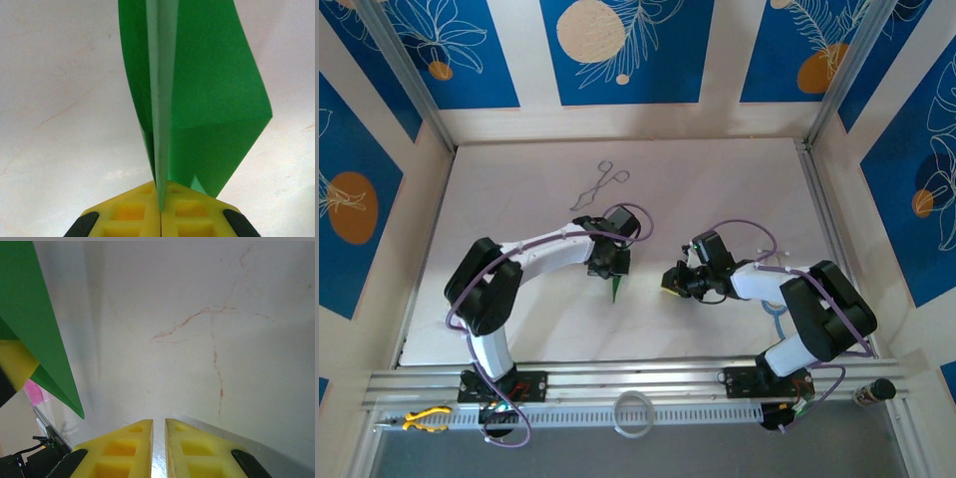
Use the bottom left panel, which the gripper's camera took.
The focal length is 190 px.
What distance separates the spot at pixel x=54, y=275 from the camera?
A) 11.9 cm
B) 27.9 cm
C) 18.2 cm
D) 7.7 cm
C
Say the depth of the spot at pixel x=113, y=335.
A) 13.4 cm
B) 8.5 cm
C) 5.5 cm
A
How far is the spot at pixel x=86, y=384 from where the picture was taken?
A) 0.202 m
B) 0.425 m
A
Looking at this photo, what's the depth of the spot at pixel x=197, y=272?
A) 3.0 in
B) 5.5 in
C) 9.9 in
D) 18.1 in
A
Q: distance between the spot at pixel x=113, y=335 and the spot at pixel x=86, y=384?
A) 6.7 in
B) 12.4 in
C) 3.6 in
C
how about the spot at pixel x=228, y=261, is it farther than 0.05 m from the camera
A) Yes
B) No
A
